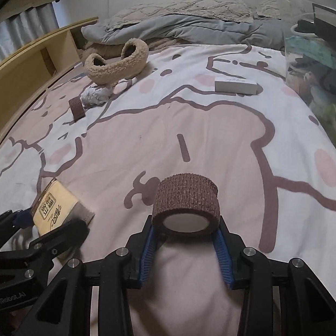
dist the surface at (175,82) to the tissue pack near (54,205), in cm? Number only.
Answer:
25.8
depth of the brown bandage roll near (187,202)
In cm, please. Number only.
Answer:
8.7
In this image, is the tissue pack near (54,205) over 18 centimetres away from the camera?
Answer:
No
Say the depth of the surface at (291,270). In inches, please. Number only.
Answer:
2.0
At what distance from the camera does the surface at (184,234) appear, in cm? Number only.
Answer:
10.2
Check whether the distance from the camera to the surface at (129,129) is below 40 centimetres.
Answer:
Yes
